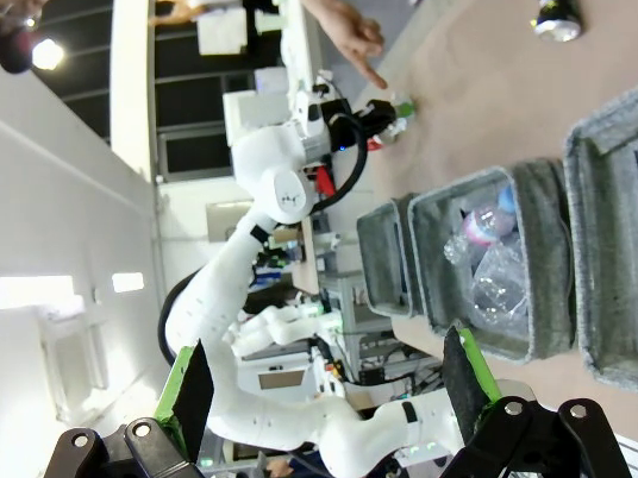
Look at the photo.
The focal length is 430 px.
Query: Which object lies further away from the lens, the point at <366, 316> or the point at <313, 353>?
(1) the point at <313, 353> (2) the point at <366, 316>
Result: (1) the point at <313, 353>
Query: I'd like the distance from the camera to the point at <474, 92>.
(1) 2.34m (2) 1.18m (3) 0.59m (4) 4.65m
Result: (3) 0.59m
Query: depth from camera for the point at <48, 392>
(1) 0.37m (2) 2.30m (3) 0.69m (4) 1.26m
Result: (2) 2.30m
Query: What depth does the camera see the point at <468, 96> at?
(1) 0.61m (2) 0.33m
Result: (1) 0.61m
